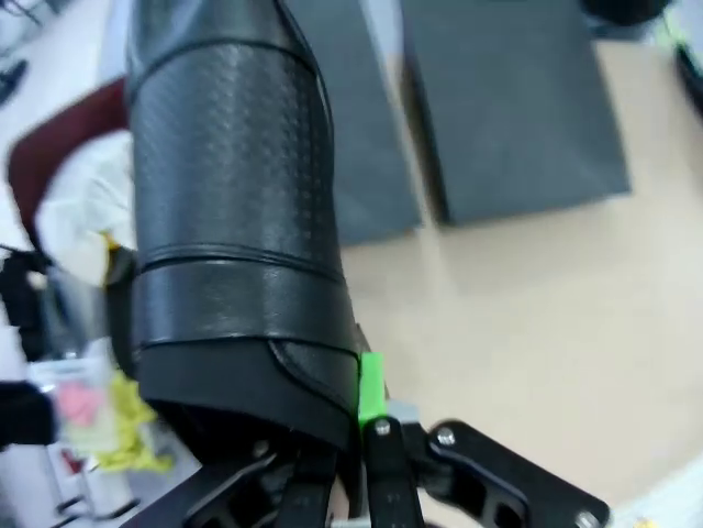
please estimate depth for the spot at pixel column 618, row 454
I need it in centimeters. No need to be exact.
36 cm from the camera.
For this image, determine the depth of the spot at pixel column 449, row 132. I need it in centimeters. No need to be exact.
It's 34 cm away.
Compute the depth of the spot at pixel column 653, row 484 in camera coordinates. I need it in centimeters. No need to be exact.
Depth: 35 cm.
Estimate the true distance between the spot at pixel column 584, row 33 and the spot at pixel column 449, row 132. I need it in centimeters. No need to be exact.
Close to 21 cm.
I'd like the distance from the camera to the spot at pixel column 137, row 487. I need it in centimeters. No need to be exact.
Its depth is about 124 cm.
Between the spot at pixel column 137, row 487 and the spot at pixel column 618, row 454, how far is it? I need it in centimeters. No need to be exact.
Around 158 cm.
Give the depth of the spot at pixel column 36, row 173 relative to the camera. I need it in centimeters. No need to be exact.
Roughly 64 cm from the viewpoint.
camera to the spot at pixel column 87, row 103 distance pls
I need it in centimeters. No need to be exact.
Close to 64 cm.
